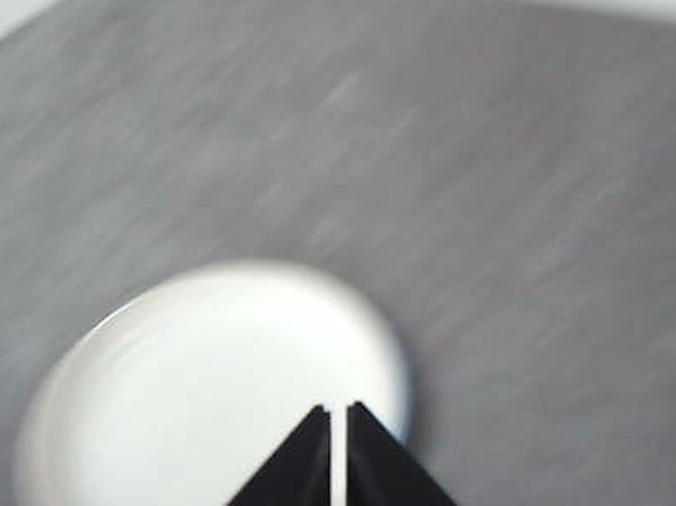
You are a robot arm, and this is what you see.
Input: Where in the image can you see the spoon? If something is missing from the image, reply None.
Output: None
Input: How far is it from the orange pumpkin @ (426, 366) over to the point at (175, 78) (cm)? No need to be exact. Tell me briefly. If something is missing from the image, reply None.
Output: None
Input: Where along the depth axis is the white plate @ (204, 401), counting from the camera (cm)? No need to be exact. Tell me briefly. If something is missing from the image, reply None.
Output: 47 cm.
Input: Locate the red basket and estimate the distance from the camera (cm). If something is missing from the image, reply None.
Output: None
